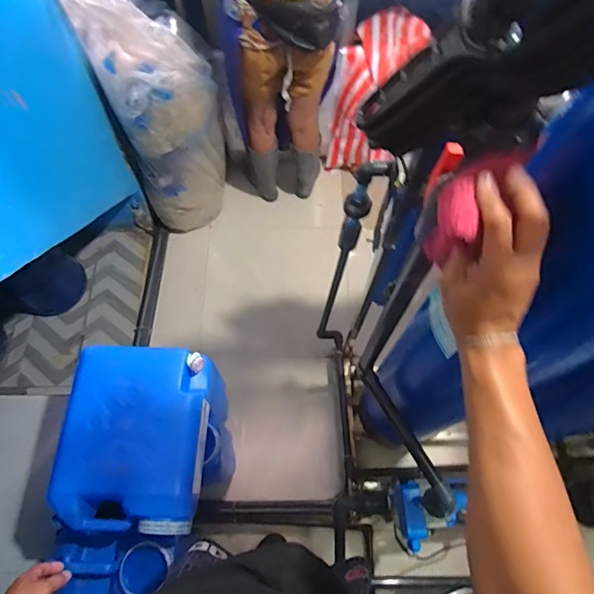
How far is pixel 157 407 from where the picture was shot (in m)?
1.008

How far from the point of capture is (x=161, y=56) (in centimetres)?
125.9

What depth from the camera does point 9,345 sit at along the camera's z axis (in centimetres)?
159.8

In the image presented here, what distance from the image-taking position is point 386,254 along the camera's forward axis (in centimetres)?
98.1

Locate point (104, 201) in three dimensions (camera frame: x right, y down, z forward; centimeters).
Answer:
(-57.3, -28.5, 131.3)

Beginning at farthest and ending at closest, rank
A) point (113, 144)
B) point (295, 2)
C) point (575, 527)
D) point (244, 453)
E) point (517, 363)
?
point (244, 453) > point (113, 144) > point (295, 2) > point (517, 363) > point (575, 527)

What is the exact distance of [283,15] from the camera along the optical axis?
114.0cm

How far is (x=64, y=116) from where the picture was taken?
1.142 meters

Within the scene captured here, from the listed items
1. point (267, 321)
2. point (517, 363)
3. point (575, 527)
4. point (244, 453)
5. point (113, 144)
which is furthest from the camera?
point (267, 321)

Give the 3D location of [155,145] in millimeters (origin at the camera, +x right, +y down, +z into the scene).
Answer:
(-452, -485, 1413)

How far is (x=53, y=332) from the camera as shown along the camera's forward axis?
5.461 ft

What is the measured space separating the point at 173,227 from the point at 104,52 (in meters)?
0.707

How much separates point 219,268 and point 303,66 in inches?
34.17

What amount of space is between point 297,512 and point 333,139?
1.431 m

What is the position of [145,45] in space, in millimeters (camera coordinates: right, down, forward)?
(-418, -694, 1218)

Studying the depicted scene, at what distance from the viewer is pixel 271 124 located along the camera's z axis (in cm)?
157.2

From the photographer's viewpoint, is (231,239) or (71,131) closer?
(71,131)

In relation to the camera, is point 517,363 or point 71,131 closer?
point 517,363

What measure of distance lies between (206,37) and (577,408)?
1546 millimetres

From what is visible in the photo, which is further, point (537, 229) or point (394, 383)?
point (394, 383)

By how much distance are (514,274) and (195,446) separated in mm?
842

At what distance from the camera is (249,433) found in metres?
1.595

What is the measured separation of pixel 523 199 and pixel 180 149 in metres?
1.289
